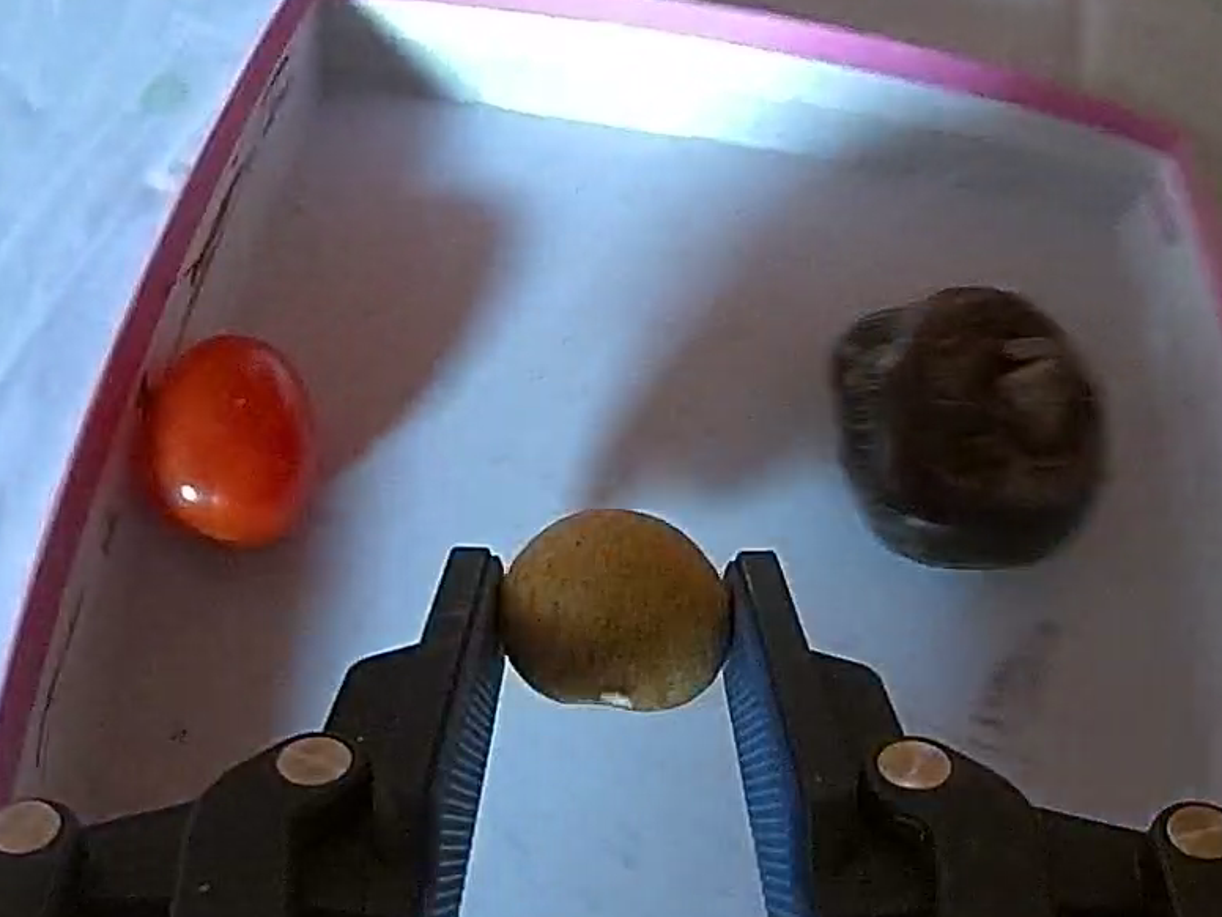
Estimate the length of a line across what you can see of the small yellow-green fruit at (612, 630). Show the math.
Actual span ~ 2.3 cm
Edge pixels: (605, 703), (626, 510)
Span in pixels = sqrt((626 - 605)**2 + (703 - 510)**2) = 194 px
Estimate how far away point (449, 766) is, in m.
0.08
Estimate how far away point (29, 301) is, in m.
0.16
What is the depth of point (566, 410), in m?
0.16
